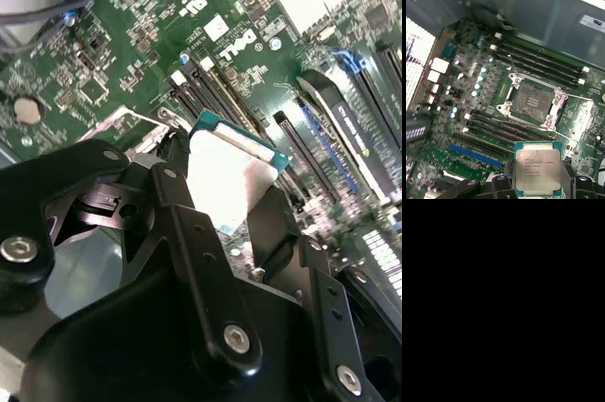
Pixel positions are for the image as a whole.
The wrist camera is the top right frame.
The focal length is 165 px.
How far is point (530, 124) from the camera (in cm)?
26.7
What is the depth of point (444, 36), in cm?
24.6
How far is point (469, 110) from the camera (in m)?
0.250
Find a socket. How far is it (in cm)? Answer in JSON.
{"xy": [531, 101], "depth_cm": 26.7}
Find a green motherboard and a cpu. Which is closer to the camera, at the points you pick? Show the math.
Green motherboard: pixel (480, 136), depth ≈ 26.6 cm
Cpu: pixel (538, 167), depth ≈ 15.1 cm
Depths: 15.1 < 26.6
Closer: cpu
